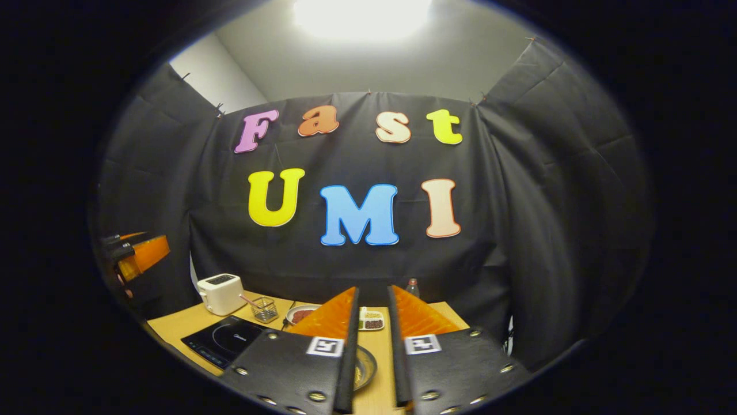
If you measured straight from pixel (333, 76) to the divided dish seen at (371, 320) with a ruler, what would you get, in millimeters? ~2781 mm
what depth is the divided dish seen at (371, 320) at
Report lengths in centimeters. ~62.5 cm
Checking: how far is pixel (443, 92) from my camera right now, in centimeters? ~176.4 cm
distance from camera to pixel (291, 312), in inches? ~24.7 in
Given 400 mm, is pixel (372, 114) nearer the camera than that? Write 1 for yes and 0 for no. 0
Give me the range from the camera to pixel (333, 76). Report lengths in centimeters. ~175.1 cm
